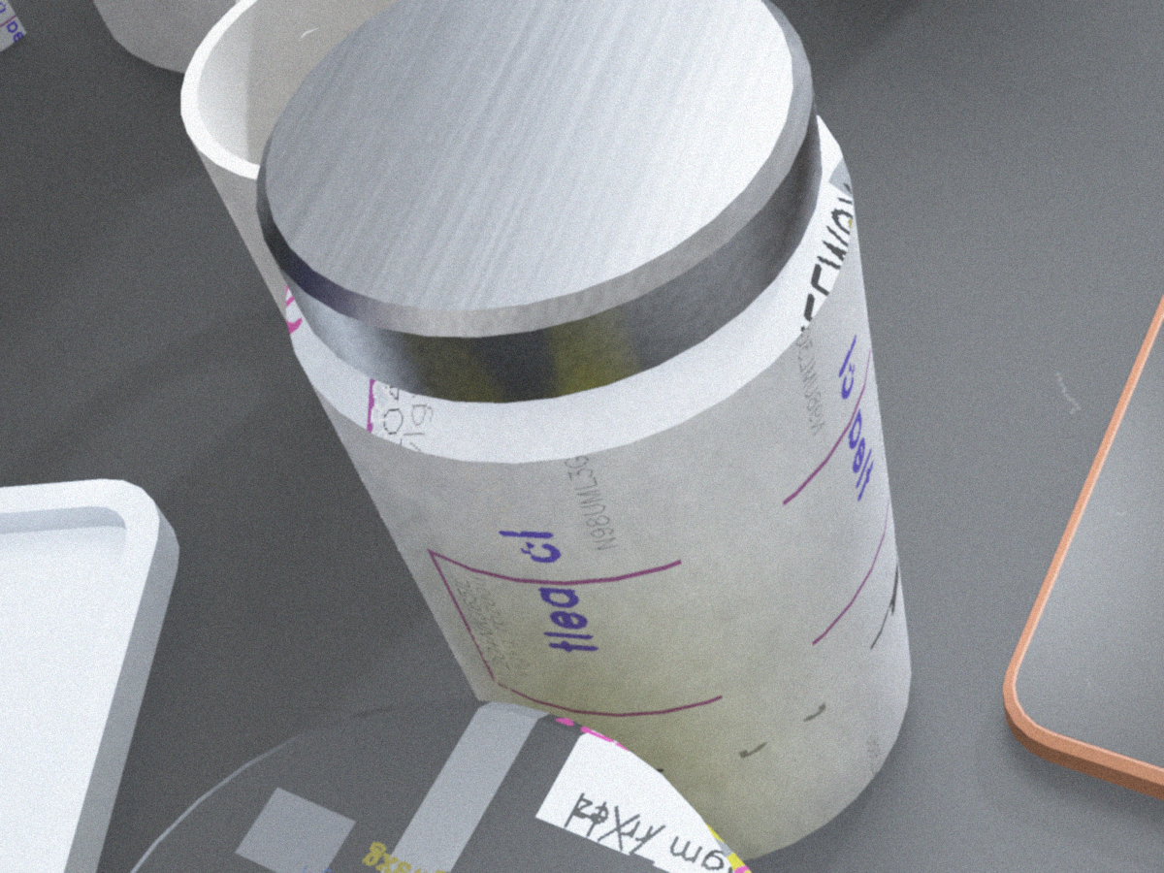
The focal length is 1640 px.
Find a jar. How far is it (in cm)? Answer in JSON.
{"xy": [611, 377], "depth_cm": 17.9}
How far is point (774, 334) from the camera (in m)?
0.186
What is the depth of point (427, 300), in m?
0.175
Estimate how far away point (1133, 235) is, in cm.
33.7
